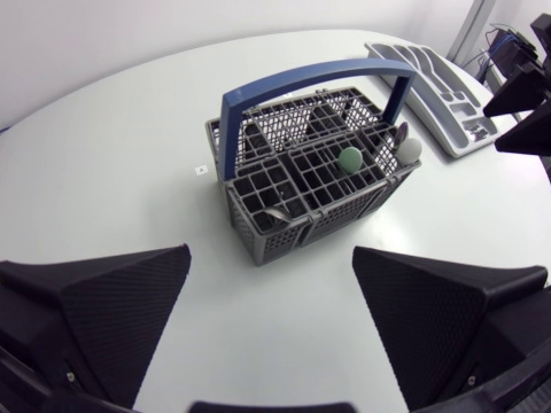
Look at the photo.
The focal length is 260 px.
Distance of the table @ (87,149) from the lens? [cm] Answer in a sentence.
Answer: From the lens, the table @ (87,149) is about 37.8 centimeters away.
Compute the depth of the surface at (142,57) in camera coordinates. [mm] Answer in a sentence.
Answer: The distance between the lens and the surface at (142,57) is 500 millimeters.
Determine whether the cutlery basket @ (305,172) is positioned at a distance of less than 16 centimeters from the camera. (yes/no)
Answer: No.
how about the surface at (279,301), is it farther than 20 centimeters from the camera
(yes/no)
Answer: Yes.
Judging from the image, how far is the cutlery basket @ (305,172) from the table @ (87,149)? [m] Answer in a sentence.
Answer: The segment joining the cutlery basket @ (305,172) and the table @ (87,149) has a length of 0.400 meters.
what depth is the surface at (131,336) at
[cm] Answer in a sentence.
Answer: From the lens, the surface at (131,336) is about 6.6 centimeters away.
